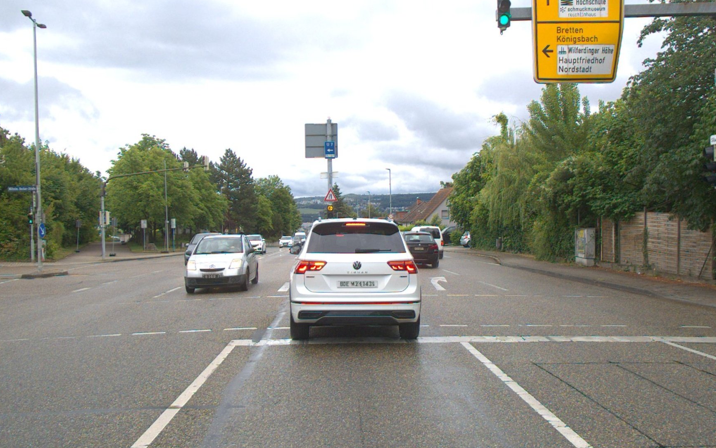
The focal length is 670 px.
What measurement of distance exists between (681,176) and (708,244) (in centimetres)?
276

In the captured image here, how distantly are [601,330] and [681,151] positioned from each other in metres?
8.43

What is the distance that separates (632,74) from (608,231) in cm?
760

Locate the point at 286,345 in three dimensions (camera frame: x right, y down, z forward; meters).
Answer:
(-0.94, 1.52, 8.76)

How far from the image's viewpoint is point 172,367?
7.62 m

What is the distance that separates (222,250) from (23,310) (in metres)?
5.88

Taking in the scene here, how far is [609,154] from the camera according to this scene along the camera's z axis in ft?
77.7

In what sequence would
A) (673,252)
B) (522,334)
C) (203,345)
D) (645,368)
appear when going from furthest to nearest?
1. (673,252)
2. (522,334)
3. (203,345)
4. (645,368)

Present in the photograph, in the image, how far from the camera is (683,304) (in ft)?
47.9

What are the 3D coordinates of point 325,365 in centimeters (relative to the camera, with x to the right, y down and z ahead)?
(-37, 154, 761)

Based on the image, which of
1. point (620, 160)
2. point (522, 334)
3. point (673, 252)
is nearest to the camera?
point (522, 334)

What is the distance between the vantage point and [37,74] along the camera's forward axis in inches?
1109

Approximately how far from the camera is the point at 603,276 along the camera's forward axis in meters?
20.9

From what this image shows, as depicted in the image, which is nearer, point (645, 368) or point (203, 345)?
point (645, 368)

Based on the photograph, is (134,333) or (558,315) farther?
(558,315)

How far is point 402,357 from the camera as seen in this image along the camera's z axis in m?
8.03

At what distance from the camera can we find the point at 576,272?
23164 millimetres

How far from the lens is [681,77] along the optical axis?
17.0 metres

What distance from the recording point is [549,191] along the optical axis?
26.1 meters

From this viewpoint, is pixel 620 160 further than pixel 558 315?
Yes

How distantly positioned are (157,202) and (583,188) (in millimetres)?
46267

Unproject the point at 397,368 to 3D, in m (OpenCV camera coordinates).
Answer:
(0.45, 1.56, 7.57)

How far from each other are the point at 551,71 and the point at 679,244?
8.71m
